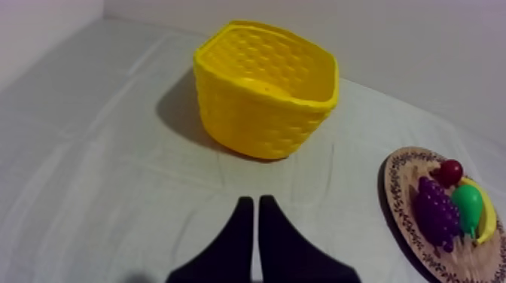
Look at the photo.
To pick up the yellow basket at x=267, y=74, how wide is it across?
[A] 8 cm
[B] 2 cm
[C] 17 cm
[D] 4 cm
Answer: [C]
